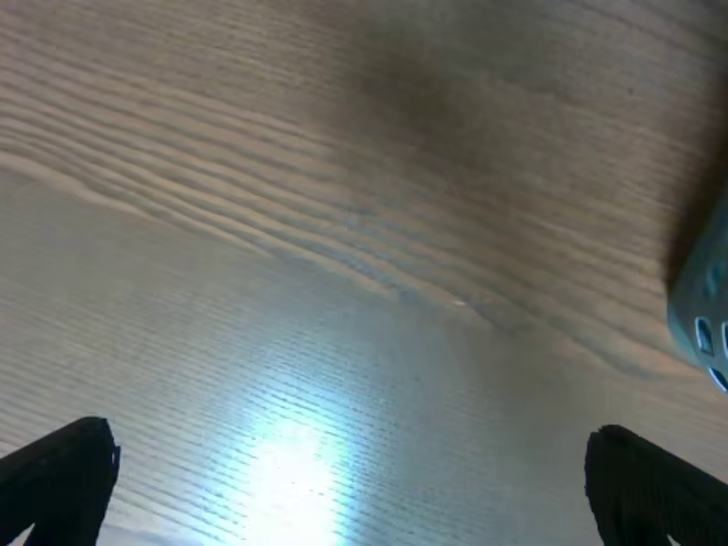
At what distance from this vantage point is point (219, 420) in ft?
0.972

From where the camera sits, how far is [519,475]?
29.6 centimetres

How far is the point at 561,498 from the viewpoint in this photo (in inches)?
11.67

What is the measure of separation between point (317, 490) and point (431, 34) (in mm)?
282

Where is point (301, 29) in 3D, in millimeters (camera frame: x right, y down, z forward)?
(-38, -146, 293)

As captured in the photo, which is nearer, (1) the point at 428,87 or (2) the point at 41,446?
(2) the point at 41,446

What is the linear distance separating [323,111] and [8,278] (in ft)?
0.720

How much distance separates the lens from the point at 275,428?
29.6 centimetres

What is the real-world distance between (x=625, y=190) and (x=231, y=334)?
0.819 ft

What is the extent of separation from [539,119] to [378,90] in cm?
9.6

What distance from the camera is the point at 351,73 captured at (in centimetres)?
29.3

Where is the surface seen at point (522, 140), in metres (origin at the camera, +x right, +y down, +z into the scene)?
(0.093, -0.078, 0.293)

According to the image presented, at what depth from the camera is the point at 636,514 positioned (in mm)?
80

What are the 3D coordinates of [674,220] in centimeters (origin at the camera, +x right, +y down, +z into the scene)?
(18.2, -3.1, 29.3)

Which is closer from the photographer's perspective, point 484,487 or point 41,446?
point 41,446

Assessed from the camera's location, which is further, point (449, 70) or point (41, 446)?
point (449, 70)

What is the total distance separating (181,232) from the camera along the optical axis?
11.62 inches

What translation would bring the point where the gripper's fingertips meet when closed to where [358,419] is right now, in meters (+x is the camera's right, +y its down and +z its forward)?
(0.000, 0.054, 0.201)

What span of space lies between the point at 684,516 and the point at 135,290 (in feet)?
0.962

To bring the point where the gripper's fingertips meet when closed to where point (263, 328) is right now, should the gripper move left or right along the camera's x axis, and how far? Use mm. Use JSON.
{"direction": "left", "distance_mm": 57}

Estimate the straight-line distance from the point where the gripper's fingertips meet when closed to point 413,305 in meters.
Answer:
0.203

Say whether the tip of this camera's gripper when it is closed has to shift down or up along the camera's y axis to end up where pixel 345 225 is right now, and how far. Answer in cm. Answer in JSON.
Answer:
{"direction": "up", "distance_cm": 6.2}

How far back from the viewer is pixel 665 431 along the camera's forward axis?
0.968 feet

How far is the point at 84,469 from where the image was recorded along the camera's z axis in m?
0.085

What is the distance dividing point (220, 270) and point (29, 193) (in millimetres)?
128
